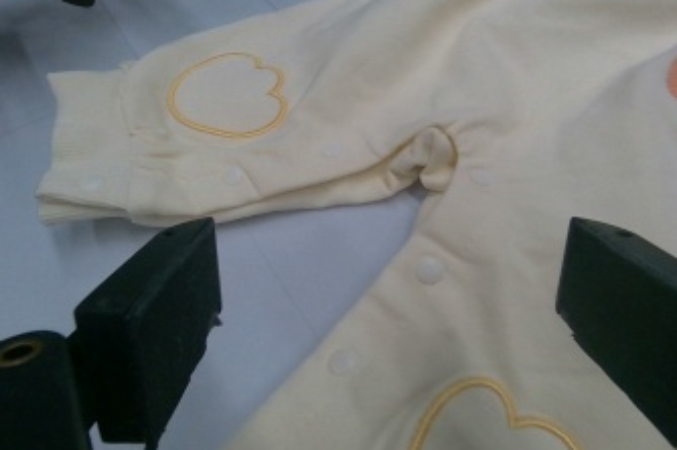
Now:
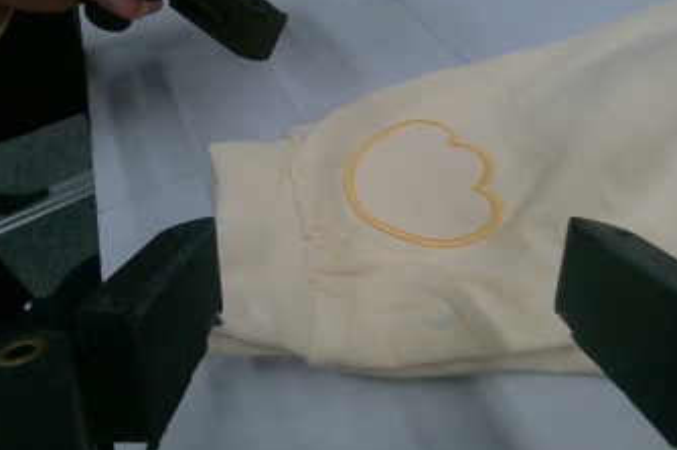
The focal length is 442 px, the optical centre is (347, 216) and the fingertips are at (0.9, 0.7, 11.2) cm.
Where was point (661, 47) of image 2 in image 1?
out of view
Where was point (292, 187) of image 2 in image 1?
[120, 101]
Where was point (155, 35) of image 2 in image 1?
[9, 9]
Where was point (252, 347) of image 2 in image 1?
[83, 208]
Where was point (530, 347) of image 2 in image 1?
[294, 187]
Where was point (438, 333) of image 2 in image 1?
[231, 188]
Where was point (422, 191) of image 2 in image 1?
[230, 100]
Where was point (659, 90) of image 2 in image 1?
[398, 14]
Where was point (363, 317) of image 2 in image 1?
[175, 183]
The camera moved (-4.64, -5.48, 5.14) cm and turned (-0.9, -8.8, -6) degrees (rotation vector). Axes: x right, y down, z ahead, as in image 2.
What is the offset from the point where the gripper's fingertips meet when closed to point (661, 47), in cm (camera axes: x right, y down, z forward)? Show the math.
In image 1: out of view, so can't triangulate
Estimated depth ≈ 18.1 cm
Right of the camera ≈ 13.0 cm
Down from the camera ≈ -7.0 cm
From the fingertips = (right, down, depth) - fingertips = (13.0, -7.0, 18.1) - (0.9, 0.7, 11.2) = (12.1, -7.7, 6.9) cm
If I closed now, would that point be between the fingertips? no
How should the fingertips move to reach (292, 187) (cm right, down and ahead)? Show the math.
In image 1: (120, 101)
Lens distortion: small
Corrected for the turn = (120, 101) rotated by (0.9, 8.8, 6) degrees = (212, 82)
Disparity in y = 82 - 187 = -105 px
Pixels from centre = 82 - 216 = -134 px
Depth = (focal length × move down - pixels from centre × move ahead) / disparity = (442 × (-5.48) - (-134) × 5.14) / (-105) = (-2422.16 - (-688.76)) / (-105) = -1733.4 / (-105) = 16.5 cm
Right of the camera = (x - centre x) × depth / focal length = (292 - 347) × 16.5 / 442 = -2.1 cm
Down from the camera = (y - centre y) × depth / focal length = (187 - 216) × 16.5 / 442 = -1.1 cm
From the fingertips = (right, down, depth) - fingertips = (-2.1, -1.1, 16.5) - (0.9, 0.7, 11.2) = (-3.0, -1.8, 5.3) cm
If I closed now, would that point be between the fingertips? no
